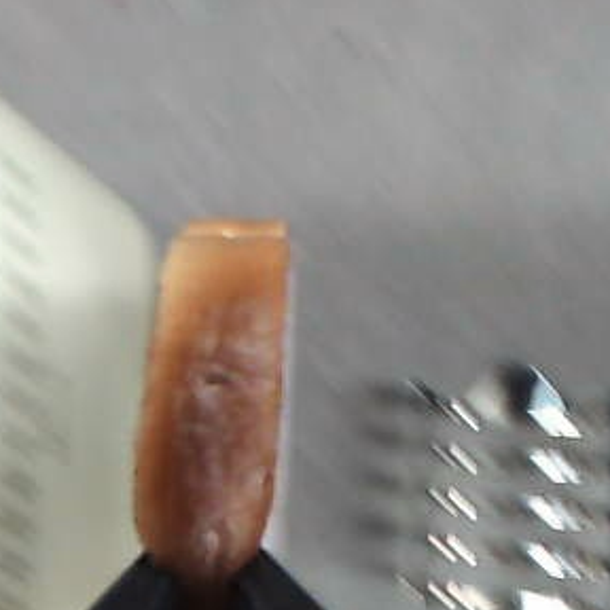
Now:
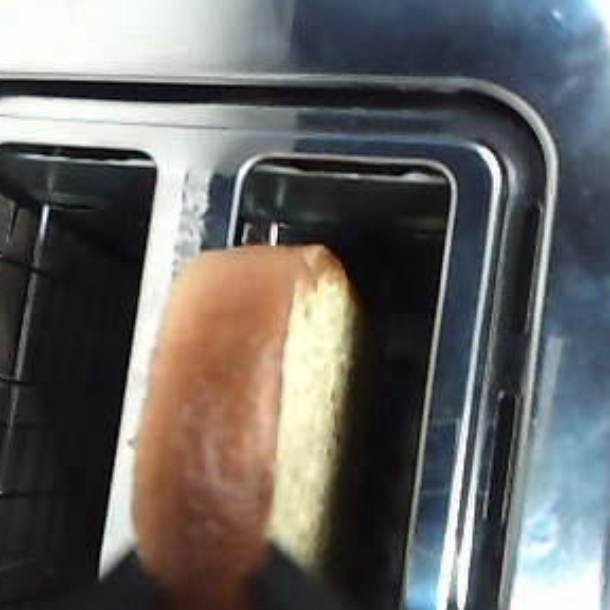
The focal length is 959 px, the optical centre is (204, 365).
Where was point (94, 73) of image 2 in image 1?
out of view
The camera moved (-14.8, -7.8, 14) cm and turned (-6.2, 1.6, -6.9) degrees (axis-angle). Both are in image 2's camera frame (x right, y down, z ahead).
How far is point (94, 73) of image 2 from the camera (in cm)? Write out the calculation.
Same point in image 1: out of view, so can't triangulate
Estimated depth ≈ 18.2 cm
